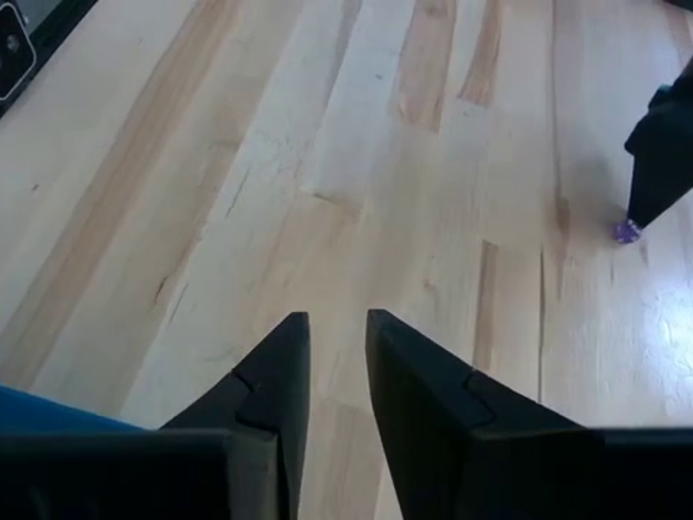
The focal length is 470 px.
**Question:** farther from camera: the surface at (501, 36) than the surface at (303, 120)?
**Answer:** yes

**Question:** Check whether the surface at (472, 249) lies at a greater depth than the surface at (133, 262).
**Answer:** yes

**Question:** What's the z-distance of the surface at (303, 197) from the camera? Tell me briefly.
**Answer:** I'd say 305 mm.

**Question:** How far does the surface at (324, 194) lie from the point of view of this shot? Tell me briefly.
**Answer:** It's about 310 mm away.

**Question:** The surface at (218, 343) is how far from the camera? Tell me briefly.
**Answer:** 247 mm.

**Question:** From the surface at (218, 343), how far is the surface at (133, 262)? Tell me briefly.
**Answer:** I get 67 mm.

